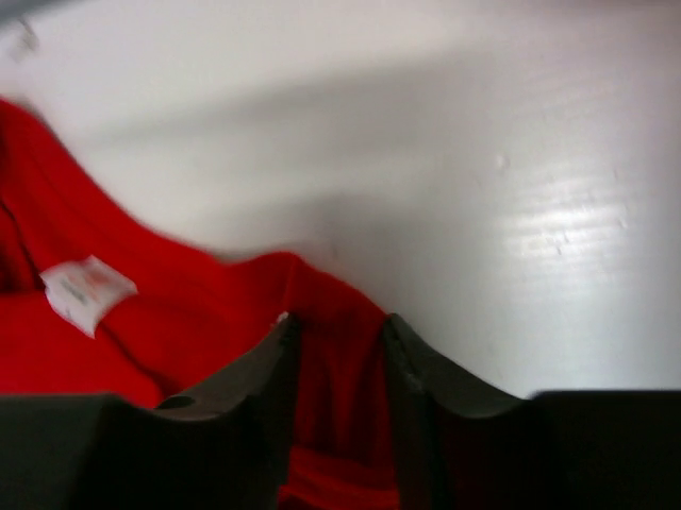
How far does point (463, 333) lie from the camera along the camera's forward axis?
143 millimetres

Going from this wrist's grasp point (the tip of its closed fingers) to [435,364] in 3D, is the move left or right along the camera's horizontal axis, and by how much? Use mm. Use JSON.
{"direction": "right", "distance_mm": 23}

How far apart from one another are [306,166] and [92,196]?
92 millimetres

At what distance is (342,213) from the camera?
0.480ft

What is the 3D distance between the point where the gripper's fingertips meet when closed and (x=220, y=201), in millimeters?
64

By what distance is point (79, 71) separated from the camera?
165 mm

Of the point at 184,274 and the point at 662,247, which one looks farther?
the point at 184,274

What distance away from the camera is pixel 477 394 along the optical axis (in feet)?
0.253

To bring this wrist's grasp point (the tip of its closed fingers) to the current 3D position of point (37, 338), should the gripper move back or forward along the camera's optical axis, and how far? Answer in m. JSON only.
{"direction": "forward", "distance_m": 0.025}

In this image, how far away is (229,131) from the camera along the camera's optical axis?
0.152 m

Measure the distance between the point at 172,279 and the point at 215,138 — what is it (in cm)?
5.7

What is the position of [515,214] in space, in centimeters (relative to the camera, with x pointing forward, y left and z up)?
(13.3, -5.4, 1.4)

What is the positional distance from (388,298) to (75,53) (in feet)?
0.511

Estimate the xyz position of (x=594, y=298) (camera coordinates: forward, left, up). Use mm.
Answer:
(131, -78, -13)

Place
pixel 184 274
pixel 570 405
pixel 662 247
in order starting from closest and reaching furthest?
pixel 570 405
pixel 662 247
pixel 184 274

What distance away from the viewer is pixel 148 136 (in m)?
0.161

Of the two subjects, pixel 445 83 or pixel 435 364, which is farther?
pixel 445 83

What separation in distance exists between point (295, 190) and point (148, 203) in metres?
0.063

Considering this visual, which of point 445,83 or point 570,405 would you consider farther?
point 445,83

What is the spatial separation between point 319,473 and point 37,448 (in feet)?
0.418

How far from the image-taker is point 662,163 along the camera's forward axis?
0.120 meters

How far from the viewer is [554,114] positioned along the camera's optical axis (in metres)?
0.125

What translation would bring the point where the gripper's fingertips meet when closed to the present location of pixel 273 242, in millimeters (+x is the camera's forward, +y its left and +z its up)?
(6, 24, 29)

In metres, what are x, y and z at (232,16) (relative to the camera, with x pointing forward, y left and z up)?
(0.145, 0.040, 0.085)

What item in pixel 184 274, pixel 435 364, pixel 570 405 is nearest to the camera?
pixel 570 405

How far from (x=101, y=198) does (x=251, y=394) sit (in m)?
0.131

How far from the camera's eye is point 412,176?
139mm
